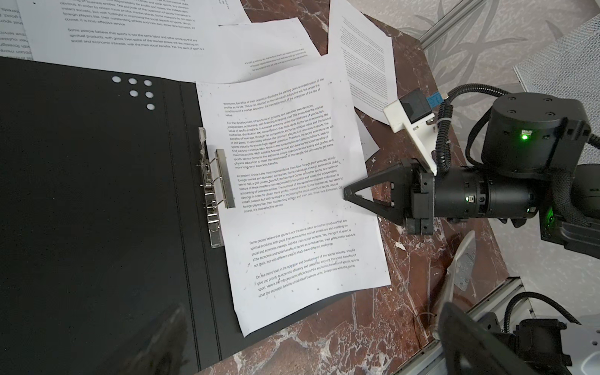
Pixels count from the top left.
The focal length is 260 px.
Give me the range from the camera to the surface at column 17, row 198. Measure in mm. 225 mm
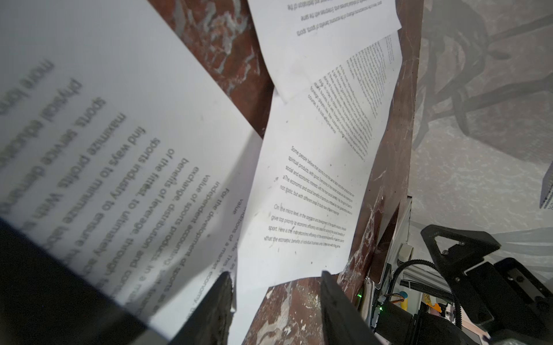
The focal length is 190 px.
Give me the range from the camera to the surface at column 323, row 153. Measure in mm. 163 mm
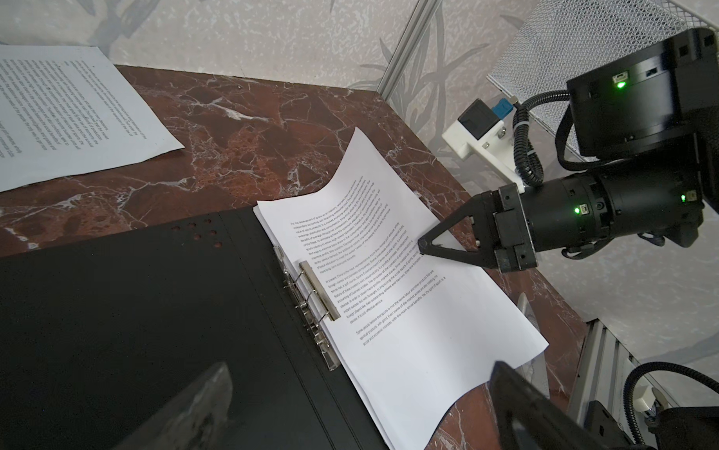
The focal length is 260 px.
Give me the range from the camera to the surface at column 109, row 395. Measure in mm. 183 mm
